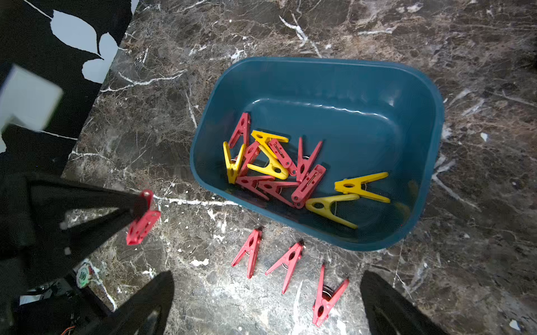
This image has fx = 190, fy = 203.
Between the red clothespin at x=289, y=258 and the shallow teal-blue plastic storage box at x=370, y=107, the object the gripper's fingertips would have to travel a shorter distance to reach is the red clothespin.
The red clothespin at x=289, y=258 is the target; the vertical direction the yellow clothespin at x=325, y=201 needs to travel in the image is down.
In image coordinates, the gripper lies on the following side of the yellow clothespin at x=325, y=201: left.
